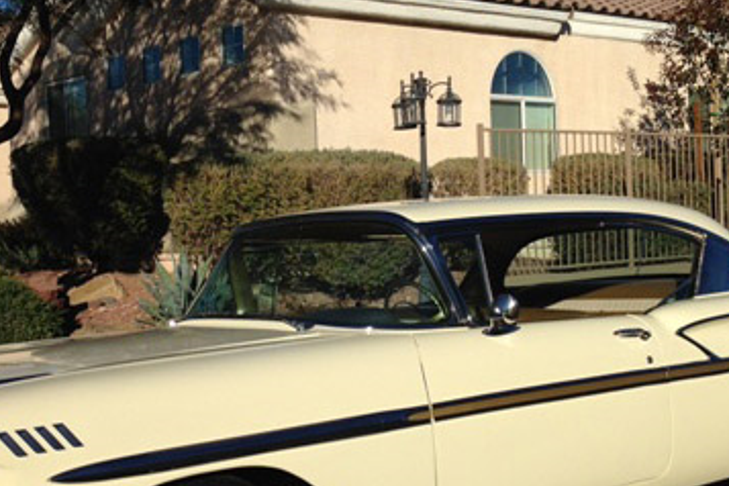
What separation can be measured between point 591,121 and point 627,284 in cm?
1211

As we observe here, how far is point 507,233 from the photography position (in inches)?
198

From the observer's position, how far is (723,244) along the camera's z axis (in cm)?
557

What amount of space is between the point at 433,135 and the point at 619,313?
9741 millimetres

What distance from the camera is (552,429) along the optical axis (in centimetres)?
444

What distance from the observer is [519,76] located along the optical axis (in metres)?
16.6

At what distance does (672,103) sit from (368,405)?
14139mm

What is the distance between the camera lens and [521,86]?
16673 mm

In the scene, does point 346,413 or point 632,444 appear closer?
point 346,413

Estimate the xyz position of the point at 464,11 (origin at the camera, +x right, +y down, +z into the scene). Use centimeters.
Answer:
(130, -300, 1533)

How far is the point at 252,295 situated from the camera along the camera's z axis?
5.01m

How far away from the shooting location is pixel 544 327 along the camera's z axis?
4.60 meters

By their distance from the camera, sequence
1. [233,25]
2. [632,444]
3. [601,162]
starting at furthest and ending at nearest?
[233,25] → [601,162] → [632,444]

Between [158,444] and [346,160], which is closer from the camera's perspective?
[158,444]

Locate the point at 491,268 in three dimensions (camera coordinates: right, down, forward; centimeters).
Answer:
(54, 11, 497)

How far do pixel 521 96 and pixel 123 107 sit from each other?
18.2 feet

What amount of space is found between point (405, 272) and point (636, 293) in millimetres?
1694

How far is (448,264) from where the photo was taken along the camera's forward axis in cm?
458

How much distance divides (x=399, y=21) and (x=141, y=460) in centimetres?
1182

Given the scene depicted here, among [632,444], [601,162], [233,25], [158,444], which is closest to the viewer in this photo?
[158,444]

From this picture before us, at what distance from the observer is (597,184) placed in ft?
38.0

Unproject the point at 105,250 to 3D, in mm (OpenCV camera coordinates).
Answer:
(-3067, 86, 13768)

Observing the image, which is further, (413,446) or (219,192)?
(219,192)
